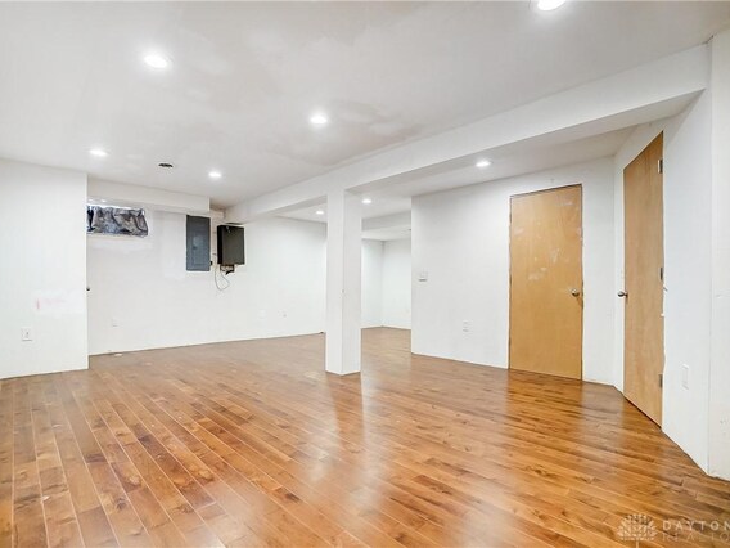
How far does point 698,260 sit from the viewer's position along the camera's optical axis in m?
2.28

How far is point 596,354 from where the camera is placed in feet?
13.8

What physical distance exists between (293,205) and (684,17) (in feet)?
14.1

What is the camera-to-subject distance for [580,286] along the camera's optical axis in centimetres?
434

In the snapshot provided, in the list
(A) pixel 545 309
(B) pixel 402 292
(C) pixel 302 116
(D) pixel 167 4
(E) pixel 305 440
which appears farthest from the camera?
(B) pixel 402 292

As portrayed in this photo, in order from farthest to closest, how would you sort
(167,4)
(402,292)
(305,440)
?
1. (402,292)
2. (305,440)
3. (167,4)

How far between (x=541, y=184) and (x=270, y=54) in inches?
144

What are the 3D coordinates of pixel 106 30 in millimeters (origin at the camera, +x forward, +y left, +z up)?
(1951, 1398, 1312)

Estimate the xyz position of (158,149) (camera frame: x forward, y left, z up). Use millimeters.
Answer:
(3757, 2132, 1279)

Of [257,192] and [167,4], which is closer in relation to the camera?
[167,4]

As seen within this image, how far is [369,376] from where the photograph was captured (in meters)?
4.34

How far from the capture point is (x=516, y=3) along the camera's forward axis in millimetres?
1836

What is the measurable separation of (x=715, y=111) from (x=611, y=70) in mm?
607

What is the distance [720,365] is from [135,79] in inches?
154

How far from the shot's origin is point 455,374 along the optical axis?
444 cm

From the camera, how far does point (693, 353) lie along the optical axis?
2339 millimetres

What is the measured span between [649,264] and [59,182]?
6.20 m

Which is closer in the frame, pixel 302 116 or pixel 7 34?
pixel 7 34

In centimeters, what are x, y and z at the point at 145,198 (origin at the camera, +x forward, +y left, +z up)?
(526, 317, 109)

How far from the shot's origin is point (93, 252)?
17.6ft

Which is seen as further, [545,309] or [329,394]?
[545,309]

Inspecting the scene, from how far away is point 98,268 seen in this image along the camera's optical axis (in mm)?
5403

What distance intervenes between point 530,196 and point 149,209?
18.3 feet
